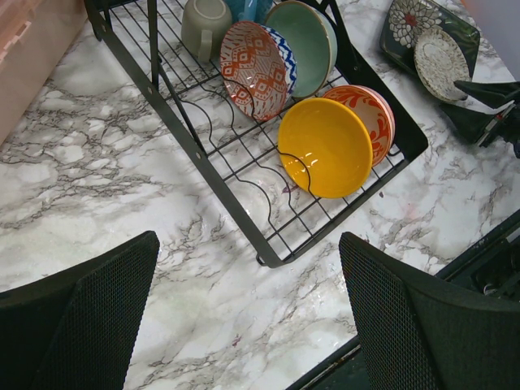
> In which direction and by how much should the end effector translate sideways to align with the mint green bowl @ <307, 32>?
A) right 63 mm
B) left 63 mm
A
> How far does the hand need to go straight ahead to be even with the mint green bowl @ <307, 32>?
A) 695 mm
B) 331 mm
B
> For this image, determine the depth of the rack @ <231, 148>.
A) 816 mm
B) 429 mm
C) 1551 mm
B
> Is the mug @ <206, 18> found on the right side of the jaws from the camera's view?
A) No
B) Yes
A
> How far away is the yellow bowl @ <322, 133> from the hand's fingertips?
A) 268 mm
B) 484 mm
A
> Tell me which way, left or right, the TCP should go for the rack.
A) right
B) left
B
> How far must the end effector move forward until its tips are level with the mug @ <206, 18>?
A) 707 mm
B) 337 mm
B
